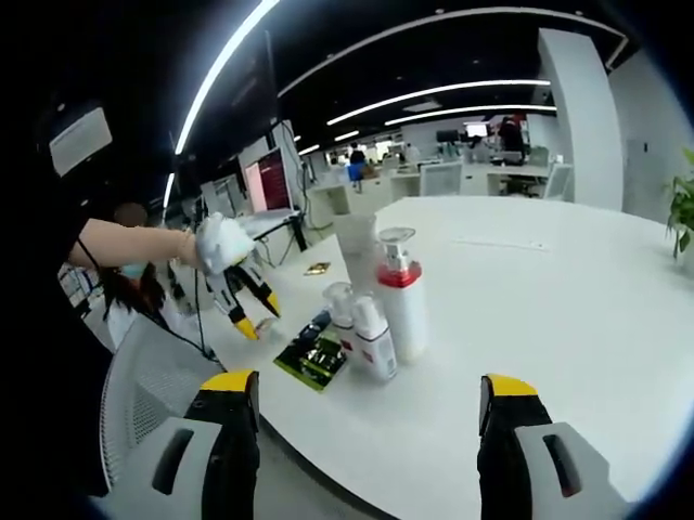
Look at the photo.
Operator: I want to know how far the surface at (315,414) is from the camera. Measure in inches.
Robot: roughly 9.0 inches
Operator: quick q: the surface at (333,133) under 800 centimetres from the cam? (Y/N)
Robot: Y
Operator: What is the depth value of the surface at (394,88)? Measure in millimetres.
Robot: roughly 3557 millimetres
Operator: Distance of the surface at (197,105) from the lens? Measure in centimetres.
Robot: roughly 186.5 centimetres
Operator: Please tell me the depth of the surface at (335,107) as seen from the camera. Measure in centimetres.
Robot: roughly 414.6 centimetres
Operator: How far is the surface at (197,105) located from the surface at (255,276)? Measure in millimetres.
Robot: roughly 3353 millimetres
